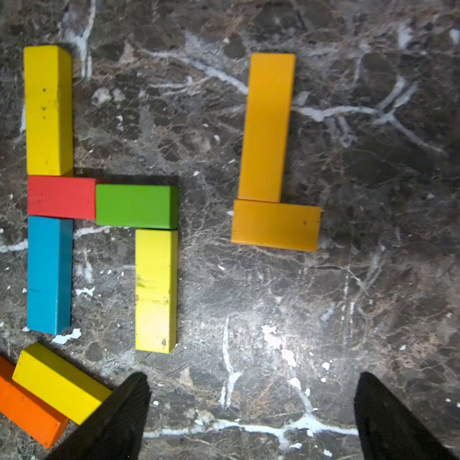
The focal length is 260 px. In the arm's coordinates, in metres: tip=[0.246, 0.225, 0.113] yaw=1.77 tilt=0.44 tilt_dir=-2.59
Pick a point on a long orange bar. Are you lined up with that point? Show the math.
Long orange bar: pixel (267, 127)
Going straight down, the gripper lands at: (272, 297)
Error right in the picture ≈ -0.003 m
Error up in the picture ≈ 0.114 m
Picture right, in the arm's axes = (cos(yaw), sin(yaw)) = (cos(1.77), sin(1.77)) = (-0.198, 0.980)
Picture up, in the arm's axes = (-sin(yaw), cos(yaw)) = (-0.980, -0.198)
Move = error right * picture right + error up * picture up = -0.003 * (-0.198, 0.980) + 0.114 * (-0.980, -0.198) = (-0.111, -0.026) m
Goal = tip + move = (0.246, 0.225) + (-0.111, -0.026) = (0.135, 0.199) m
Distance to move = sqrt((-0.111)^2 + (-0.026)^2) = 0.114 m
Lined up (within 0.02 m)? 0.114 >= 0.02, so no
